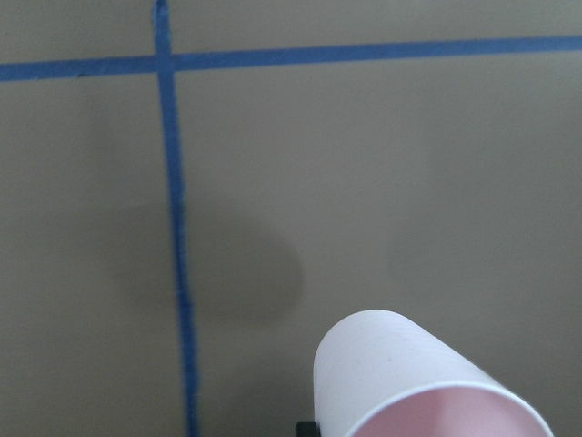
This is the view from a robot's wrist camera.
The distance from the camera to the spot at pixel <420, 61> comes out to 12.2 in.
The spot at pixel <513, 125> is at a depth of 12.5 in.
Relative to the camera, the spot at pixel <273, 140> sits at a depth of 11.7 in.
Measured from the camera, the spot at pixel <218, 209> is 11.7 in away.
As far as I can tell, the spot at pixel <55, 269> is 11.1 in from the camera.
